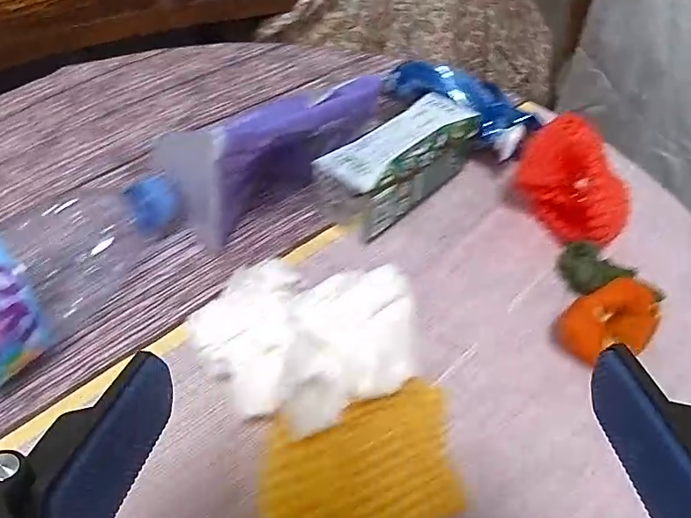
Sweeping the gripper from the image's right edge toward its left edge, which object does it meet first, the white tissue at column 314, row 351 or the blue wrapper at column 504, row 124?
the blue wrapper

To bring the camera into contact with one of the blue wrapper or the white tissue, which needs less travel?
the white tissue

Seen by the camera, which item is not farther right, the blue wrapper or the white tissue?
the white tissue

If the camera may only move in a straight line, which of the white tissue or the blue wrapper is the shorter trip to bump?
the white tissue

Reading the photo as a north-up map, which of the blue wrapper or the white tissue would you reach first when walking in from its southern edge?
the white tissue

